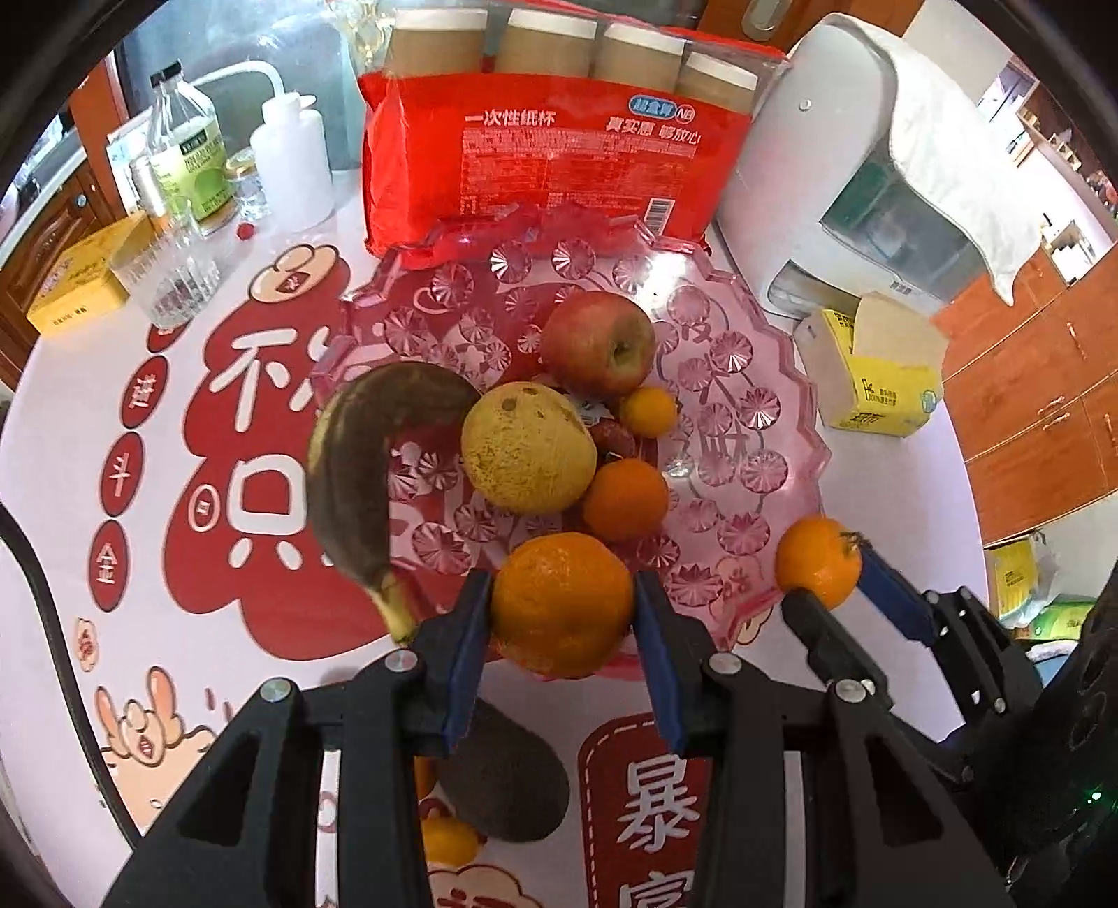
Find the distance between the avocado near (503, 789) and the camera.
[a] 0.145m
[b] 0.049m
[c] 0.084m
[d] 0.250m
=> [a] 0.145m
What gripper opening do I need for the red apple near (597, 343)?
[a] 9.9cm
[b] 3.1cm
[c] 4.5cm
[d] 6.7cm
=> [d] 6.7cm
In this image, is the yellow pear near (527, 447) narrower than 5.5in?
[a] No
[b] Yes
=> [b] Yes
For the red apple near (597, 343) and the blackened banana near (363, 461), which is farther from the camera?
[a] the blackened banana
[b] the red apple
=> [b] the red apple
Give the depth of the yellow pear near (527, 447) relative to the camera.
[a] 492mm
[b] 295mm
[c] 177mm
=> [c] 177mm
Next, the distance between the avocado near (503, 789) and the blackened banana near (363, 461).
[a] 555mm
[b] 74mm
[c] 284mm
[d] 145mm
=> [d] 145mm
